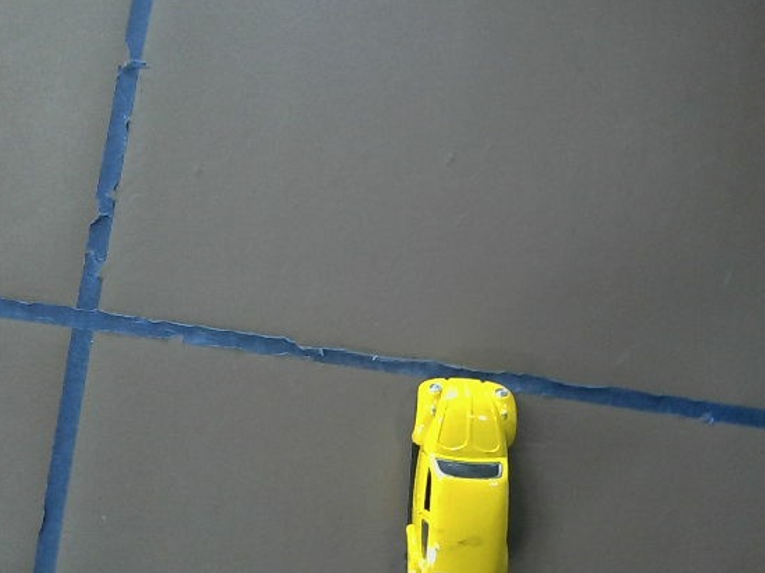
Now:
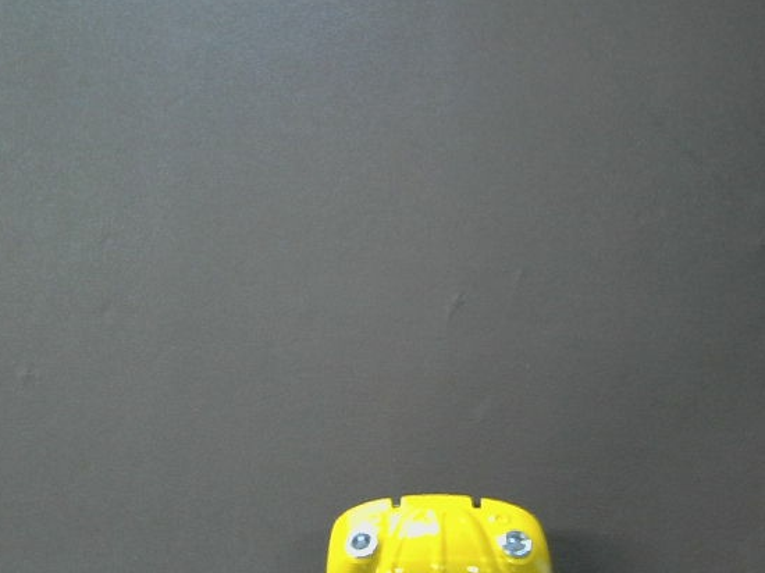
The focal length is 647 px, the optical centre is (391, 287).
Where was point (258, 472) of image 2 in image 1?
[330, 239]
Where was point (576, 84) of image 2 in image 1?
[536, 39]
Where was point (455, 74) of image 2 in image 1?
[466, 24]
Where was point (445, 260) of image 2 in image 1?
[448, 134]
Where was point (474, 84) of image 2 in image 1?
[477, 31]
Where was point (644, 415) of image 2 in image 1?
[547, 232]
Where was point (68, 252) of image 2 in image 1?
[227, 101]
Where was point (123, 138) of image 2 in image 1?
[263, 36]
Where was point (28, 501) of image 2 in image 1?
[197, 240]
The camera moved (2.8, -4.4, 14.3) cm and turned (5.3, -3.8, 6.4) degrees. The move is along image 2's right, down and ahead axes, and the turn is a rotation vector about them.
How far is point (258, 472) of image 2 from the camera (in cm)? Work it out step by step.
Match in image 1: (330, 239)
Lens distortion: small
Corrected for the turn = (330, 239) rotated by (-5.3, 3.8, -6.4) degrees = (372, 304)
Shift in y = 304 − 472 = -168 px
Pixels from centre = 304 − 287 = 17 px
Depth = (focal length × move down − pixels from centre × move ahead) / shift = (647 × (-4.4) − 17 × 14.3) / (-168) = (-2846.8 − 243.1) / (-168) = -3089.9 / (-168) = 18.4 cm
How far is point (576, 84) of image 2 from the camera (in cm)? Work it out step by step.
Match in image 1: (536, 39)
Lens distortion: small
Corrected for the turn = (536, 39) rotated by (-5.3, 3.8, -6.4) degrees = (551, 86)
Shift in x = 551 − 576 = -25 px
Pixels from centre = 551 − 391 = 160 px
Depth = (focal length × move right − pixels from centre × move ahead) / shift = (647 × 2.8 − 160 × 14.3) / (-25) = (1811.6 − 2288) / (-25) = -476.4 / (-25) = 19.1 cm
